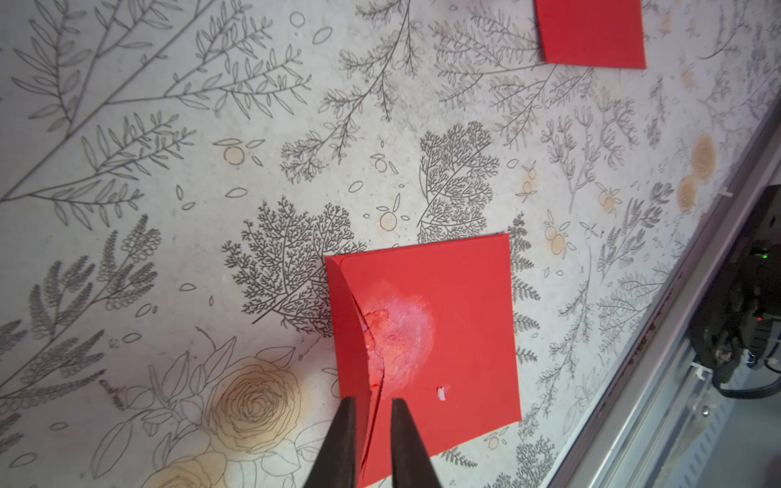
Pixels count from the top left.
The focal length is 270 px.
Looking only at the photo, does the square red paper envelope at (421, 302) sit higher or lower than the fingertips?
Higher
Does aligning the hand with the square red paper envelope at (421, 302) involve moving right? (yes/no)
Yes
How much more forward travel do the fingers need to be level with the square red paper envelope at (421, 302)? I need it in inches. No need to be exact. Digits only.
2
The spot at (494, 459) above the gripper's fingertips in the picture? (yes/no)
No
